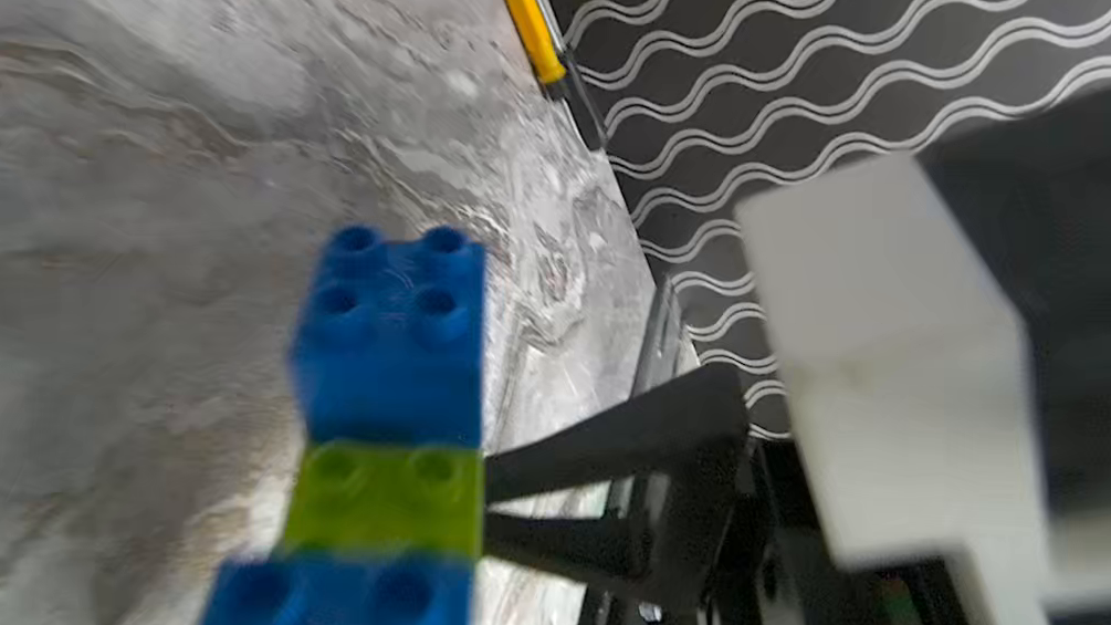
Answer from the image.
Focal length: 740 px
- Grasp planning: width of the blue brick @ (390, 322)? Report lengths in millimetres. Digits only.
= 31
